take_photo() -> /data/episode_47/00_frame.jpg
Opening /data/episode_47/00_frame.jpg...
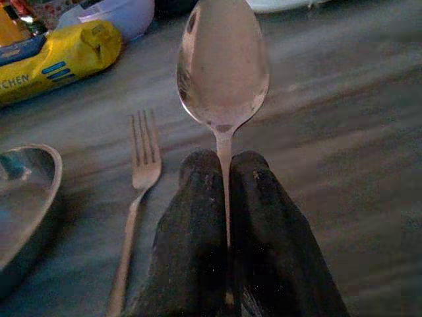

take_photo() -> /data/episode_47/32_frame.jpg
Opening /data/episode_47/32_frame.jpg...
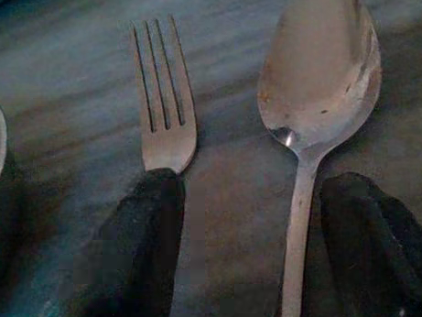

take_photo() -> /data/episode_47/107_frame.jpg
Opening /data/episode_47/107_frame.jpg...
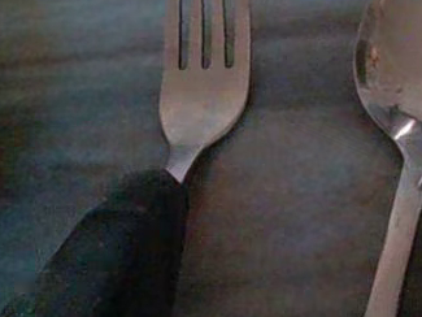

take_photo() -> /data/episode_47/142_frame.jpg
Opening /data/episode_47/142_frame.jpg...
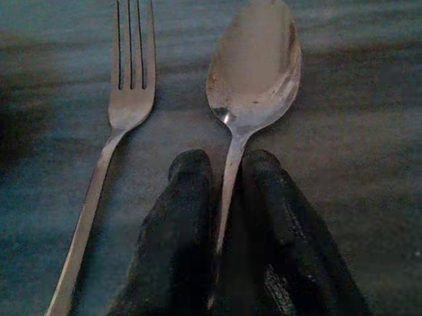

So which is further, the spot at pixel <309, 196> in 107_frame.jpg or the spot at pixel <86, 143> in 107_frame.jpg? spot at pixel <86, 143> in 107_frame.jpg
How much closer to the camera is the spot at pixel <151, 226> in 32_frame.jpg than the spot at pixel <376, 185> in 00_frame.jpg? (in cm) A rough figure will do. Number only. 5
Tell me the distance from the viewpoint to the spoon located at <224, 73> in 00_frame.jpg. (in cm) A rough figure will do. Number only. 11
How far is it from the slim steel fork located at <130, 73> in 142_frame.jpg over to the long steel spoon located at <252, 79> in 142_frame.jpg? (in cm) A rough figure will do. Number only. 6
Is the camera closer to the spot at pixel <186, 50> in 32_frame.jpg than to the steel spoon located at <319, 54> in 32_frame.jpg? no
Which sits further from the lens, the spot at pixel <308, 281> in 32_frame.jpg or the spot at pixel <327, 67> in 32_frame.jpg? spot at pixel <327, 67> in 32_frame.jpg
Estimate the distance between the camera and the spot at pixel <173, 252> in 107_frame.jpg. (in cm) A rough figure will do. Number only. 9
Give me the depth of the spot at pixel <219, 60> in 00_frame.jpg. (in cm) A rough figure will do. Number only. 11
